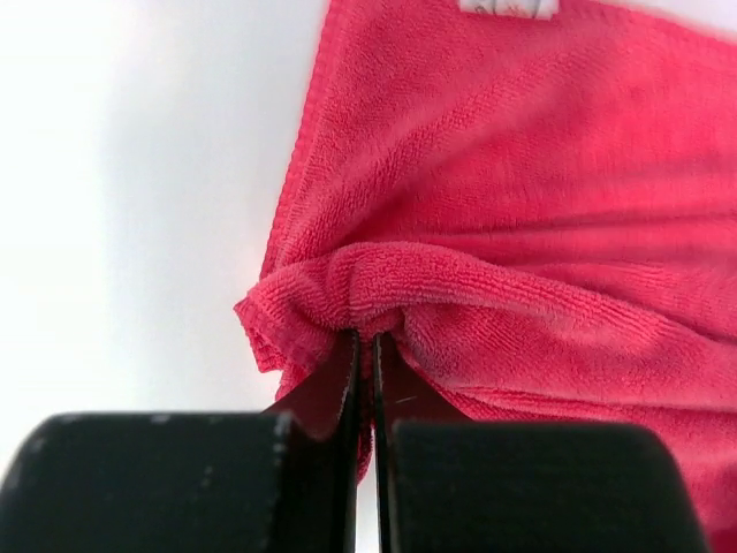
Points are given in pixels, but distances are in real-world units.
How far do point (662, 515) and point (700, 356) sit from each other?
14.0cm

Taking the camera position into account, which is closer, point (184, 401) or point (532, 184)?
point (532, 184)

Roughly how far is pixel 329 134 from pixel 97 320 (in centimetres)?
10.3

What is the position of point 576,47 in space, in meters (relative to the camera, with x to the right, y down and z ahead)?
(0.059, -0.068, 0.131)

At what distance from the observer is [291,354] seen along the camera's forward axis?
13.0 centimetres

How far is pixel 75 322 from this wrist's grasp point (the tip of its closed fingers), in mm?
103

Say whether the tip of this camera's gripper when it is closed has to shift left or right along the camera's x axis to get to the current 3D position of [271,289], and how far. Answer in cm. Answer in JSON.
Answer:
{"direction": "left", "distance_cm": 2.8}

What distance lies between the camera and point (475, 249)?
14.0cm

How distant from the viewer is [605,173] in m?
0.14

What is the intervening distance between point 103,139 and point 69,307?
0.193ft

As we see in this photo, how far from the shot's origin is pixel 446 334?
13.5 cm

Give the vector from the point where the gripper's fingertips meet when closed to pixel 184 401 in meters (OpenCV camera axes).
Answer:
(-0.067, 0.027, 0.012)

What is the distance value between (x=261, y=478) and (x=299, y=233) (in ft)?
0.35

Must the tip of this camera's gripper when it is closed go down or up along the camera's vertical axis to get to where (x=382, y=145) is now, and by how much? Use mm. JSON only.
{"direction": "up", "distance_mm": 56}

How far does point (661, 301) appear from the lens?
139 millimetres

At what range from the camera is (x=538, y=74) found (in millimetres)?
131

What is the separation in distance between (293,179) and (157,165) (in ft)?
0.14

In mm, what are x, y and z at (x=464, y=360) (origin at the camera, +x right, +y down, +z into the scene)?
(27, 24, 136)

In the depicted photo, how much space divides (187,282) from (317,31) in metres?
0.09

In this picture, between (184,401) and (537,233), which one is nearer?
(537,233)

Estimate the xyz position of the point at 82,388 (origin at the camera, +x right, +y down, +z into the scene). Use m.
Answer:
(-0.106, 0.040, 0.162)

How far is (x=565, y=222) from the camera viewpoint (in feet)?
0.46

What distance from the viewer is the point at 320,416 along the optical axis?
76 mm

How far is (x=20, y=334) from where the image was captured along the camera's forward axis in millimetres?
157

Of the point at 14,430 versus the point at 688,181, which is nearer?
the point at 688,181
